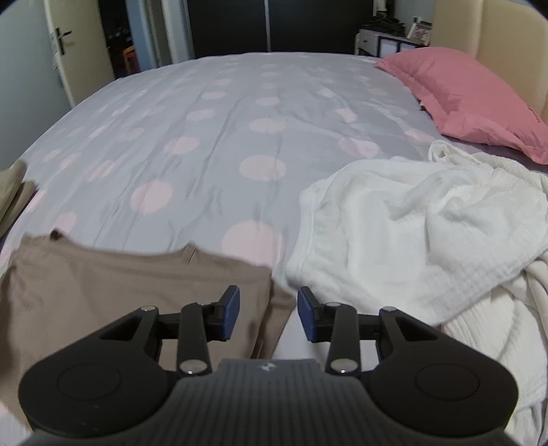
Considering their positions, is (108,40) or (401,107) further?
(108,40)

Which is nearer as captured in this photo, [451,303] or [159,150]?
[451,303]

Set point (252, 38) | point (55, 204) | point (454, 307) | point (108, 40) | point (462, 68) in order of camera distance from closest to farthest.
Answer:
point (454, 307), point (55, 204), point (462, 68), point (252, 38), point (108, 40)

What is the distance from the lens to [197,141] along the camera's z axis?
45.8 cm

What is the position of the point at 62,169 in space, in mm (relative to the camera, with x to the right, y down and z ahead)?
(-501, -150, 459)

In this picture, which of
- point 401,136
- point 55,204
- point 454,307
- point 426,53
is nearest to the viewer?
point 454,307

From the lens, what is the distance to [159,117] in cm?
57.0

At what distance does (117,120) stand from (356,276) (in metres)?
0.750

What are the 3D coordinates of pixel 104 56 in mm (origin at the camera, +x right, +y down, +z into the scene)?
(-1628, -1725, 1700)

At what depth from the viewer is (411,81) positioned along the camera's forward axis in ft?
2.234

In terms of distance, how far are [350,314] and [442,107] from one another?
71.8cm

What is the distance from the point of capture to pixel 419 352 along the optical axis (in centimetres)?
5.7

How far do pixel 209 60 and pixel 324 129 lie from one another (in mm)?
975

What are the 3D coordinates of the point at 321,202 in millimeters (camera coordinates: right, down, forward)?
(58, -33, 287)

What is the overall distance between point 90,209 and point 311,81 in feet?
2.314

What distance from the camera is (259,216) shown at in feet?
1.044

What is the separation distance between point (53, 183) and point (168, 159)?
31.0cm

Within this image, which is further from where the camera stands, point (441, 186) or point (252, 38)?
point (252, 38)

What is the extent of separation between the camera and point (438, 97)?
541 millimetres

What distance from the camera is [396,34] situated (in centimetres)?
119.5

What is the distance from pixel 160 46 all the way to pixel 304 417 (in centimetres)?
399.6

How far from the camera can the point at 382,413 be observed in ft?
0.130

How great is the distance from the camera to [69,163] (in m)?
0.476
